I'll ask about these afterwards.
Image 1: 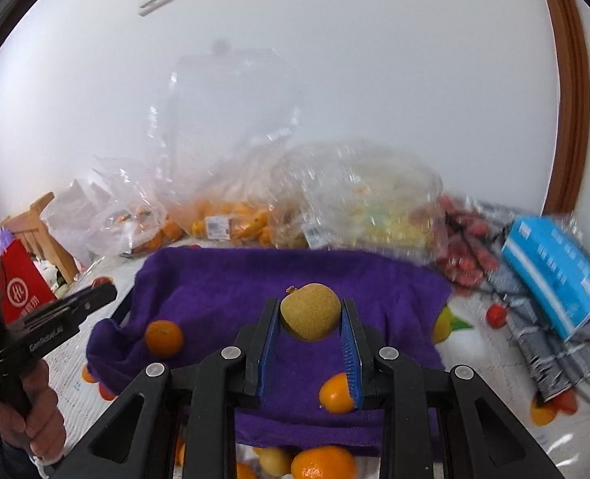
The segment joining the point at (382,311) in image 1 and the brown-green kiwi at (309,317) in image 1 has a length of 0.165 m.
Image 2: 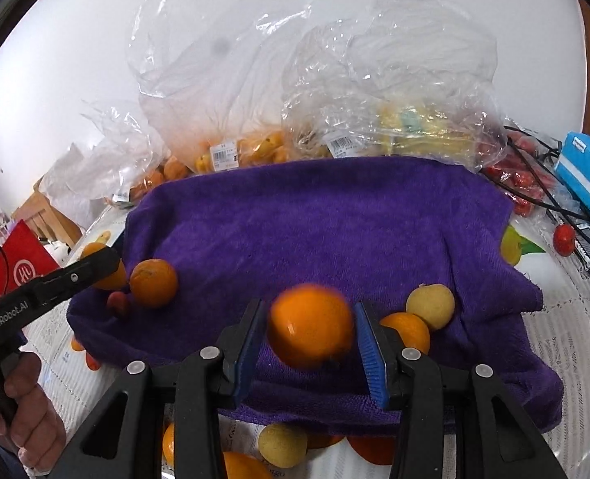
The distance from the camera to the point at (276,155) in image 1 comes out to 0.275 m.
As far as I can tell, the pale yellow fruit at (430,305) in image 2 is 0.112 m from the camera.
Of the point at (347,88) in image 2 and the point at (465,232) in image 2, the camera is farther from the point at (347,88) in image 2.
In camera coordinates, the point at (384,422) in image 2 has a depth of 0.075 m.
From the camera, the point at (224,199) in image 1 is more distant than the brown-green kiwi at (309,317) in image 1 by 0.245 m.
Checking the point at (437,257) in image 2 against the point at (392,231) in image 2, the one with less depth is the point at (437,257) in image 2.
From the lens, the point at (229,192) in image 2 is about 0.265 m away.
